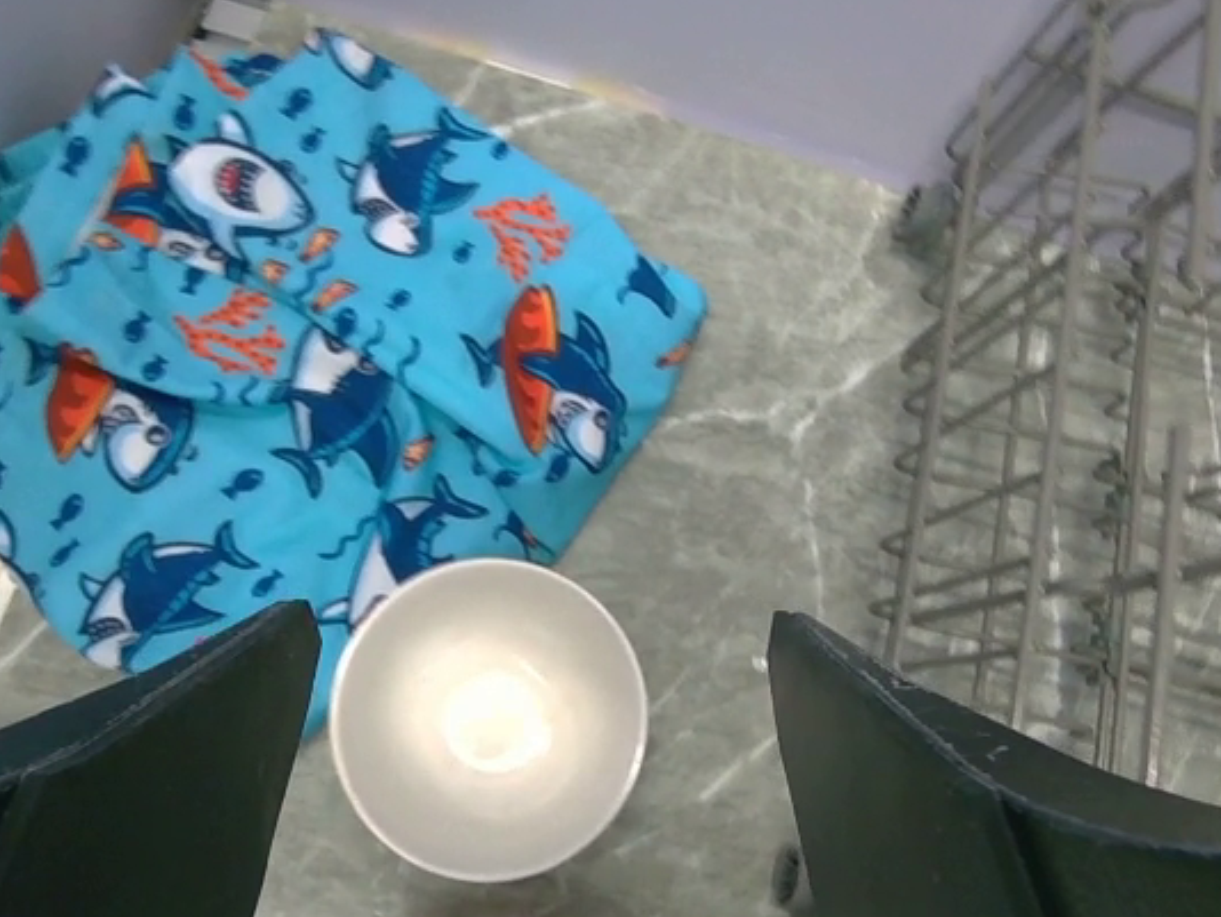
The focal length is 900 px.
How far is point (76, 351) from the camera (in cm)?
34.1
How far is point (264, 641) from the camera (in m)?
0.13
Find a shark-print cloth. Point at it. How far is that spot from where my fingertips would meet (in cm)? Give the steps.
Where the fingertips would meet: pixel (539, 629), depth ≈ 14.9 cm
Shark-print cloth: pixel (296, 339), depth ≈ 37.8 cm
Ahead = object depth − fingertip depth = 37.8 − 14.9 = 22.9 cm
Right of the fingertips ≈ -11.2 cm
Down from the fingertips ≈ -9.5 cm
Straight-line distance = √(ahead² + right² + down²) = √(22.9² + (-11.2)² + (-9.5)²) = 27.2 cm
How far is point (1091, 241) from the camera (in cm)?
47.8
